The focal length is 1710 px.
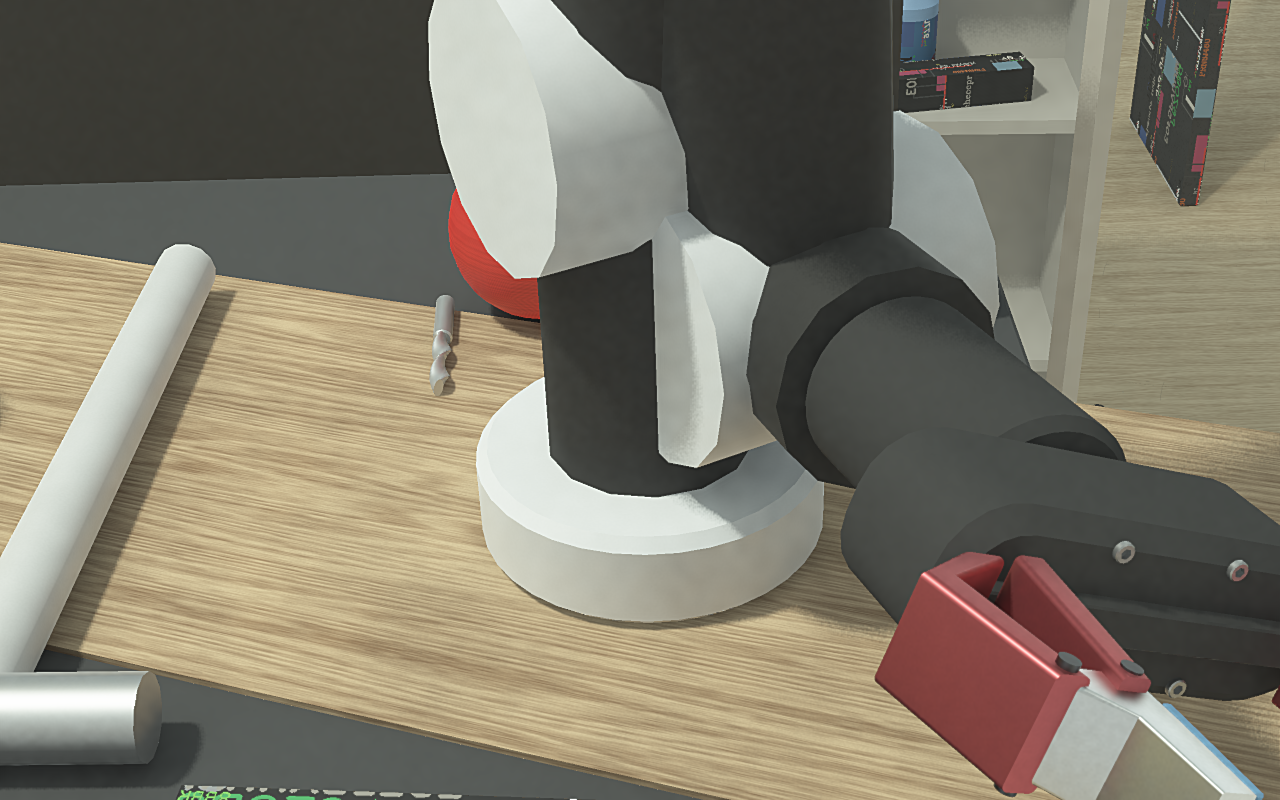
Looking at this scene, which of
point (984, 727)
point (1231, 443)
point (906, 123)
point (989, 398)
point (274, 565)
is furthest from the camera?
point (1231, 443)

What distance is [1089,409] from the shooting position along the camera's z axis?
64.8 centimetres

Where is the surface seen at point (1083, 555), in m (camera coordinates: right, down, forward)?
(0.094, 0.033, 0.364)

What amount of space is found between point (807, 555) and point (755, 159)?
16.2 cm

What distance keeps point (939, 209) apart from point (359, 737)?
23.6 cm

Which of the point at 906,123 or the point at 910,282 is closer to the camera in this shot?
the point at 910,282

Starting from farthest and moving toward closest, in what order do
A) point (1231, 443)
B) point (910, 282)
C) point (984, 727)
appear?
point (1231, 443)
point (910, 282)
point (984, 727)

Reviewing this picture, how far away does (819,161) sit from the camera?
18.28 inches

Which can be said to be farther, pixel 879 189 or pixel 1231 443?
pixel 1231 443

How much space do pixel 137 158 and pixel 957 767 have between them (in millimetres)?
835

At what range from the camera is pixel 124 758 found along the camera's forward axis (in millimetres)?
496

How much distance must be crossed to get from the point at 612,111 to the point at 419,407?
9.13 inches

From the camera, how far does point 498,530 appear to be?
0.563 m

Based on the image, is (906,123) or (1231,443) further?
(1231,443)

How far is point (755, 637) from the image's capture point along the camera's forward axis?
0.545m

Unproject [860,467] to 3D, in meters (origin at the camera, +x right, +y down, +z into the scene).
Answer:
(0.057, 0.018, 0.445)

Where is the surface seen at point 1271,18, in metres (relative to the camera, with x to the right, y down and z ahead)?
(1.296, -0.783, 3.516)

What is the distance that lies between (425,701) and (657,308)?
0.459 feet

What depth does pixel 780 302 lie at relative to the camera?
0.478 metres

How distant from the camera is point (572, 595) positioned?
1.802 ft

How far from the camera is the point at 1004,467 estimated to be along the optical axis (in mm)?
374

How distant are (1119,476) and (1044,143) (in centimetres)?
158.5

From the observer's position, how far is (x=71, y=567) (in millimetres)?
562
